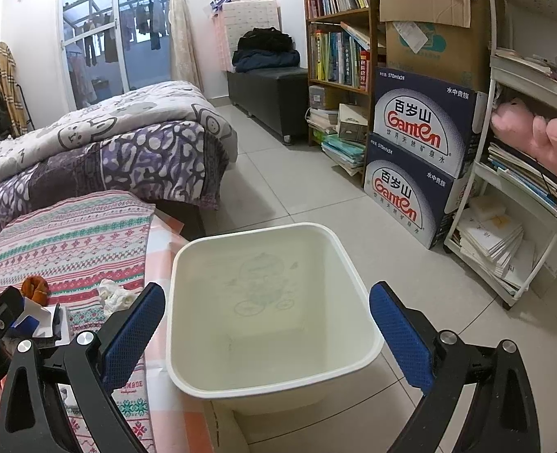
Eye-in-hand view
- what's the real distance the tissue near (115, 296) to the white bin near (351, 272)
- 27.5 centimetres
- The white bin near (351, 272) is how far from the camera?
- 29.6 centimetres
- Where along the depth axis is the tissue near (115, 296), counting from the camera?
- 22.7 centimetres
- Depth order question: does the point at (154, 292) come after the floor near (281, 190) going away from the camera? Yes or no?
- no
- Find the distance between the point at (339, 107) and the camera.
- 105.1 centimetres
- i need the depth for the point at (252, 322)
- 45.6 centimetres
